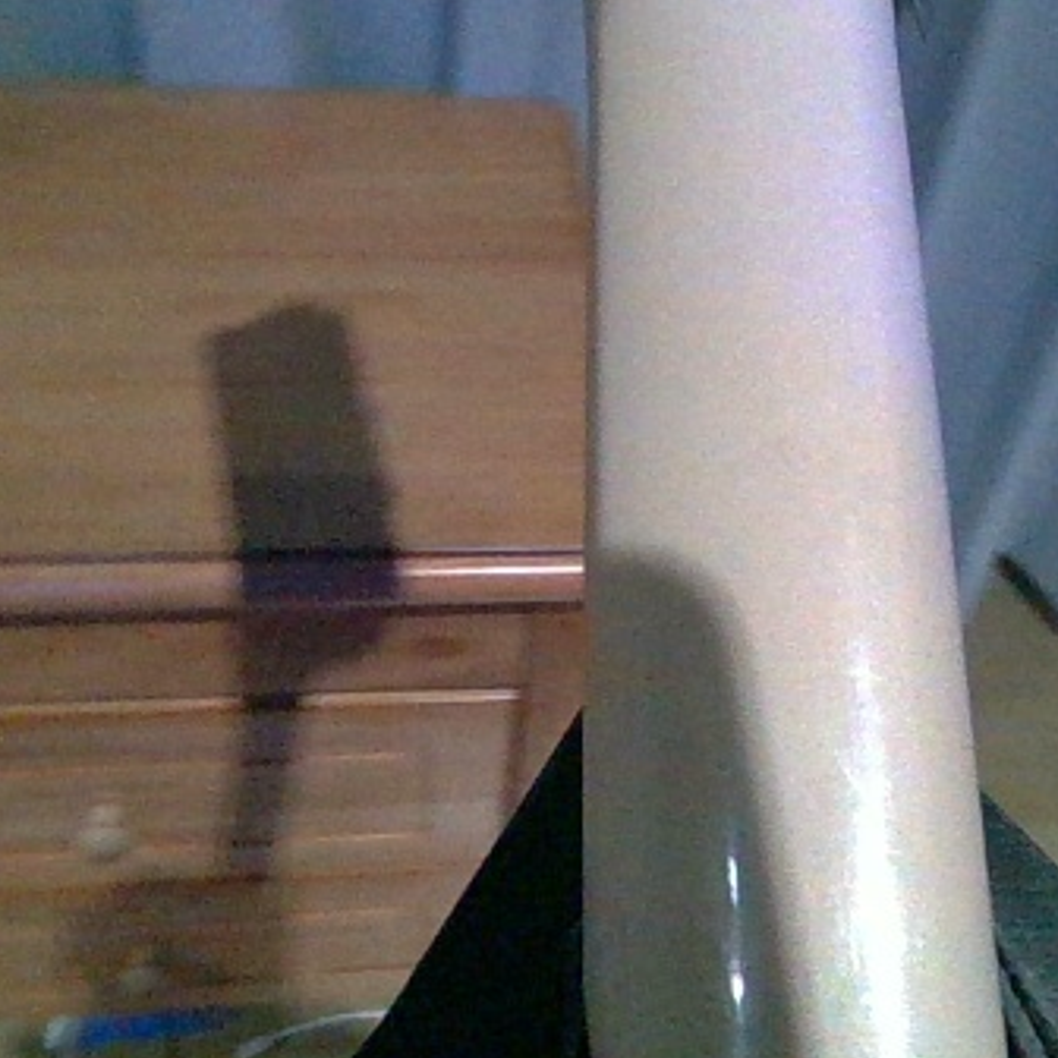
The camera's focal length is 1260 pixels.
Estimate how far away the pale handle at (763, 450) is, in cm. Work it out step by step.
Actual size ≈ 2.3 cm
Opposite edges: (593, 461), (939, 439)
Size in pixels = √((939 - 593)² + (461 - 439)²) = 347 px
Depth = focal length · actual size / size in pixels = 1260 · 2.3 / 347 = 8.4 cm
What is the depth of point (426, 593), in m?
0.455
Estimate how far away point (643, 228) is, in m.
0.084
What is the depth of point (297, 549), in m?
0.459
